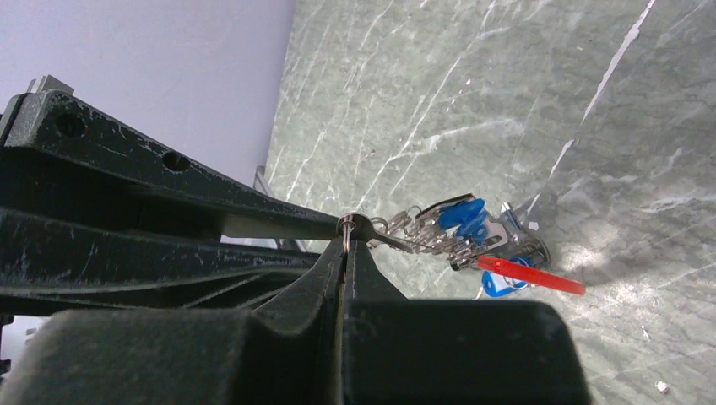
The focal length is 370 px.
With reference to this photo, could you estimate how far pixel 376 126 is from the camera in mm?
409

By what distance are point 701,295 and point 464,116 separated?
192 millimetres

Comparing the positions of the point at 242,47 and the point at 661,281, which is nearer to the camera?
the point at 661,281

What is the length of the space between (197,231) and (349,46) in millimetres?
369

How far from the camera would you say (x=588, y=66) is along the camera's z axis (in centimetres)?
22.5

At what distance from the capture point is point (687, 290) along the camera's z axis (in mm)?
188

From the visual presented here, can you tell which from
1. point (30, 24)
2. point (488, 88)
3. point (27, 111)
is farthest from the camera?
point (30, 24)

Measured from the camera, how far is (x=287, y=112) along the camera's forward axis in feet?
2.028

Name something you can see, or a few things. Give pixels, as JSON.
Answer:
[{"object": "small red clip keyring", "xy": [528, 275]}]

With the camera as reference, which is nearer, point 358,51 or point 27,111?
point 27,111

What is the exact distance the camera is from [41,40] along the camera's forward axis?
47.4 centimetres

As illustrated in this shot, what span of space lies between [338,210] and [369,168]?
0.091m

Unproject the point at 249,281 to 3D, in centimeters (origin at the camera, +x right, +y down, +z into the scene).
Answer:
(-4.4, 3.1, 13.9)

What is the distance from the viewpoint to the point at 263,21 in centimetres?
59.0

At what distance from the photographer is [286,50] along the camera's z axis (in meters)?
0.634

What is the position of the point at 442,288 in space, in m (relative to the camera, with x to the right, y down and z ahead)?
(0.071, 0.080, 0.334)

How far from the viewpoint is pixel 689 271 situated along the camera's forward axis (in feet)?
0.615

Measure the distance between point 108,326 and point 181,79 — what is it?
0.644m
